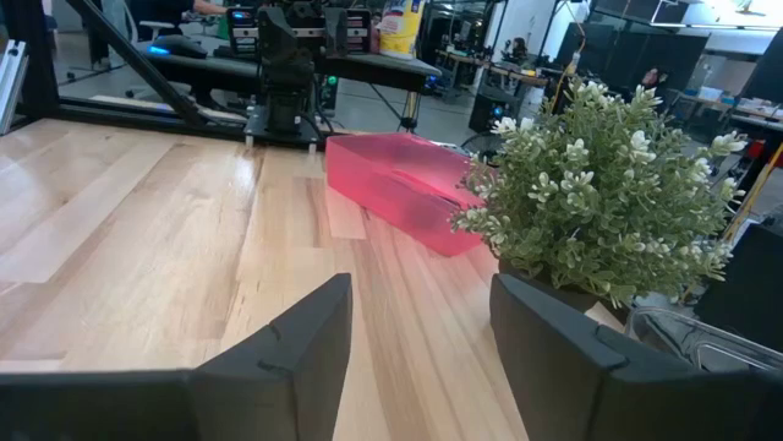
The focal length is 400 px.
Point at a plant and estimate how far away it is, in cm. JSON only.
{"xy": [602, 213], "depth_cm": 23.2}
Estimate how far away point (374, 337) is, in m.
0.326
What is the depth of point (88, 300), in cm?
30.1
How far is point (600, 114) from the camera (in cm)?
26.7
